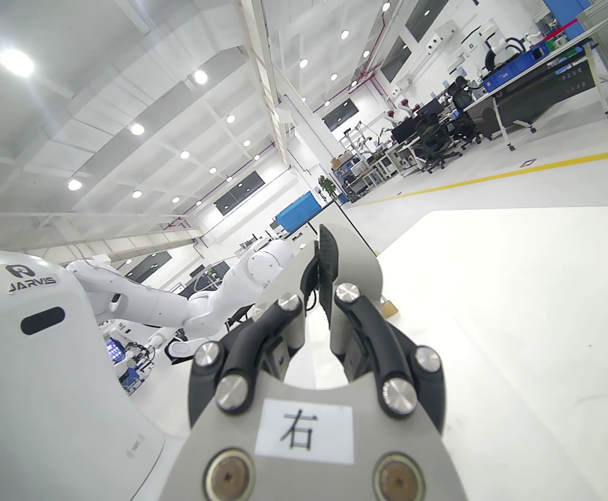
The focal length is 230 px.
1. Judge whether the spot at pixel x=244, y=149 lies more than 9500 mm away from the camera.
No
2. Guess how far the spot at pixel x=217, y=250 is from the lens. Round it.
It's about 643 cm away.
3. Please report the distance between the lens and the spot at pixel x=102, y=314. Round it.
Estimated at 51 cm.
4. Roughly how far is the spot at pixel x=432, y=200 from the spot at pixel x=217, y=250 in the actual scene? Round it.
Roughly 555 cm.
